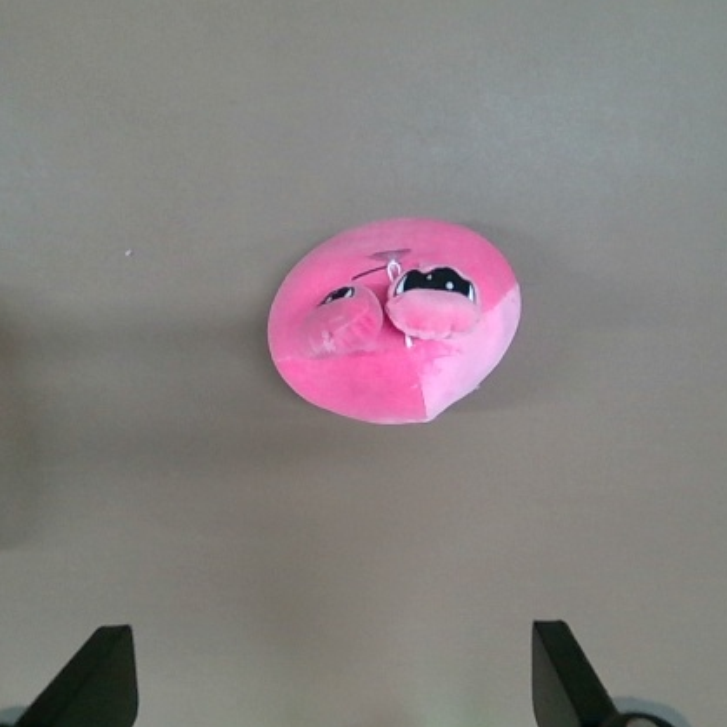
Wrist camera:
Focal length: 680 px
[request] Do you know how wide the toy is in meters?
[reply] Approx. 0.183 meters.
